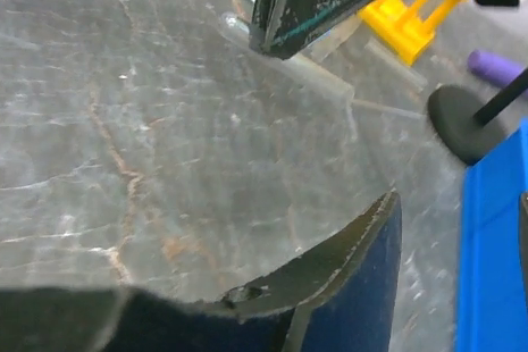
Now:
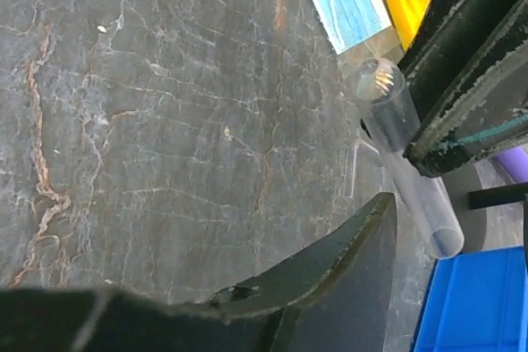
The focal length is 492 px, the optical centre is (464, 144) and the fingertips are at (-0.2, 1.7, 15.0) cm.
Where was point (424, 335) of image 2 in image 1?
[467, 227]
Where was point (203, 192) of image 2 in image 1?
[231, 156]
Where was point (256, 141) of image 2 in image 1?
[259, 118]
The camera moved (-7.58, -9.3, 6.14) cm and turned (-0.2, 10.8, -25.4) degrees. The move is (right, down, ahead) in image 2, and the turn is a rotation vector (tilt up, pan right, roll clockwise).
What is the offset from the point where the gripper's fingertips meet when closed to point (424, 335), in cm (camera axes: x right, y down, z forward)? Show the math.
In image 1: (467, 227)
Lens distortion: small
Without the rotation = (467, 227) rotated by (0.2, -10.8, 25.4) degrees = (340, 200)
Disparity in y = 200 - 335 = -135 px
Pixels from centre = 200 - 144 = 56 px
Depth = (focal length * move down - pixels from centre * move ahead) / disparity = (492 * (-9.3) - 56 * 6.14) / (-135) = (-4575.6 - 343.84) / (-135) = -4919.44 / (-135) = 36.4 cm
Right of the camera = (x - centre x) * depth / focal length = (424 - 464) * 36.4 / 492 = -3.0 cm
Down from the camera = (y - centre y) * depth / focal length = (335 - 144) * 36.4 / 492 = 14.1 cm
Offset = (right, down, depth) - fingertips = (-3.0, 14.1, 36.4) - (-0.2, 1.7, 15.0) = (-2.8, 12.4, 21.4) cm
Between the fingers? no
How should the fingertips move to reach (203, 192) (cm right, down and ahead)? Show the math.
In image 1: (231, 156)
Lens distortion: small
Without the rotation = (231, 156) rotated by (0.2, -10.8, 25.4) degrees = (128, 21)
Disparity in y = 21 - 192 = -171 px
Pixels from centre = 21 - 144 = -123 px
Depth = (focal length * move down - pixels from centre * move ahead) / disparity = (492 * (-9.3) - (-123) * 6.14) / (-171) = (-4575.6 - (-755.22)) / (-171) = -3820.38 / (-171) = 22.3 cm
Right of the camera = (x - centre x) * depth / focal length = (203 - 464) * 22.3 / 492 = -11.8 cm
Down from the camera = (y - centre y) * depth / focal length = (192 - 144) * 22.3 / 492 = 2.2 cm
Offset = (right, down, depth) - fingertips = (-11.8, 2.2, 22.3) - (-0.2, 1.7, 15.0) = (-11.6, 0.5, 7.3) cm
Between the fingers? no
